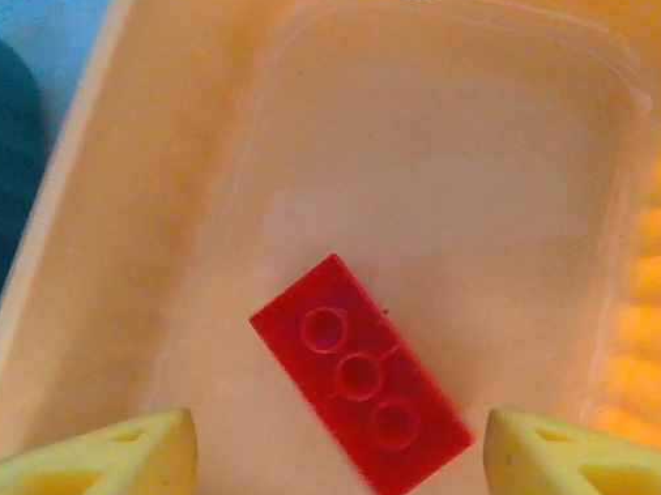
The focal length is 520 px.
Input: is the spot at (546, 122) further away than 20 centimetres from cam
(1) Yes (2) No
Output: (2) No
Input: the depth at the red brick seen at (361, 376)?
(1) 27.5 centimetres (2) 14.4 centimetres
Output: (2) 14.4 centimetres
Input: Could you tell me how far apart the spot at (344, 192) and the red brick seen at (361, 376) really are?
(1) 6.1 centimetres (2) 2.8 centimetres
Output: (1) 6.1 centimetres
